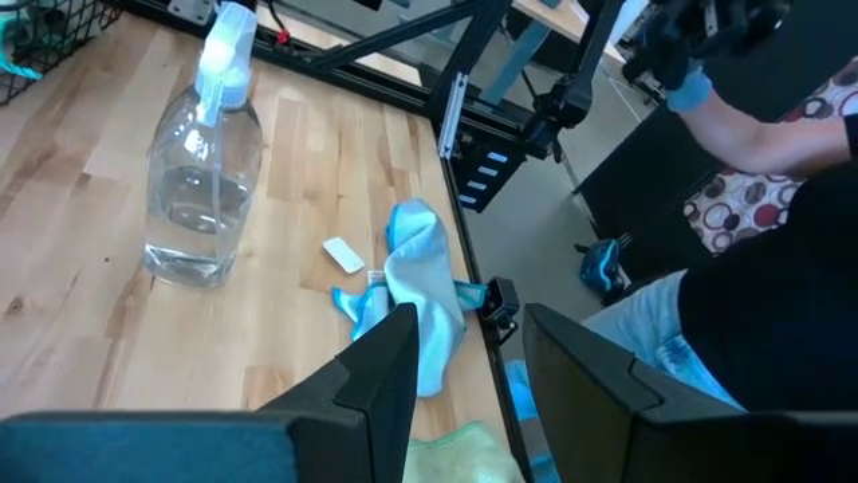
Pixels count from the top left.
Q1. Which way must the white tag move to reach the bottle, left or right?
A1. left

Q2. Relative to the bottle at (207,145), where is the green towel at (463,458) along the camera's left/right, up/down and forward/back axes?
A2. right: 18.8 centimeters / down: 27.5 centimeters / forward: 11.3 centimeters

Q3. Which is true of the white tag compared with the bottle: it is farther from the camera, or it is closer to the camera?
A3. farther

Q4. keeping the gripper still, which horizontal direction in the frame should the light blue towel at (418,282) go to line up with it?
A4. right

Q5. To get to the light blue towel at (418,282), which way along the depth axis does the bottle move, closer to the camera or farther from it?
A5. farther

